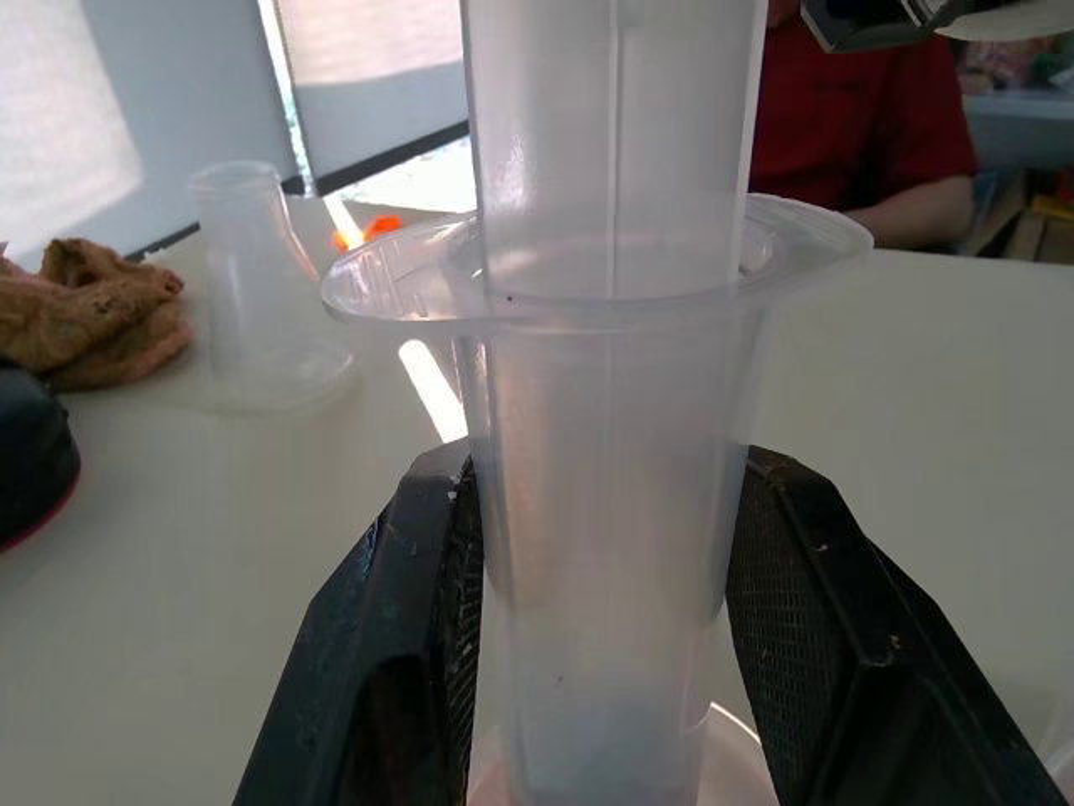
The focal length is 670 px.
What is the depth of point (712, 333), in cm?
7.0
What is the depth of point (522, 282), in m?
0.073
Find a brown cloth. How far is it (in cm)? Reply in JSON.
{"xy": [101, 313], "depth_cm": 42.3}
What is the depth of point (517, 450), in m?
0.079
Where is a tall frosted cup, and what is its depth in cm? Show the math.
Position in the image: (254, 284)
Opposite edges: (261, 162), (284, 409)
Span in pixels = √((284 − 261)² + (409 − 162)²) = 248 px
Real span ≈ 14.5 cm
Depth = focal length × real span / span in pixels = 670 × 14.5 / 248 = 39.2 cm
